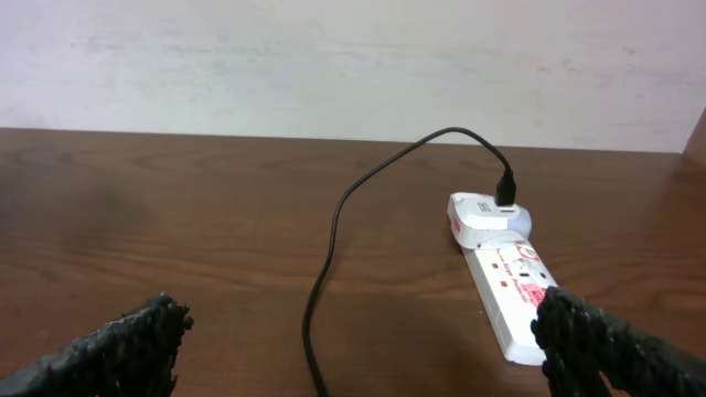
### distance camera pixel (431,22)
52.4 centimeters, roughly.

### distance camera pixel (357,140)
61.1 centimeters, roughly.

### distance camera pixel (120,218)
40.6 centimeters, roughly.

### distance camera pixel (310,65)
55.7 centimeters, roughly.

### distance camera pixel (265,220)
41.2 centimeters, roughly.

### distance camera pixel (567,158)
57.3 centimeters, roughly.

